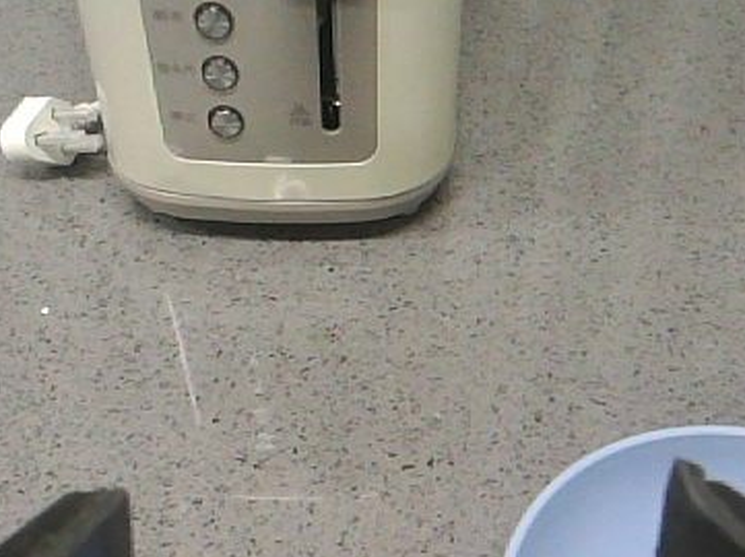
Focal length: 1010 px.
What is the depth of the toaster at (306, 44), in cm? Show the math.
True span ≈ 13.9 cm
Opposite edges: (87, 44), (459, 44)
Apparent span = 459 − 87 = 372 px
Depth = focal length × true span ÷ apparent span = 1010 × 13.9 ÷ 372 = 37.7 cm
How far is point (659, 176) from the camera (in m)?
0.473
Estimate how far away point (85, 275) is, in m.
0.418
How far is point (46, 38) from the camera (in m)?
0.566
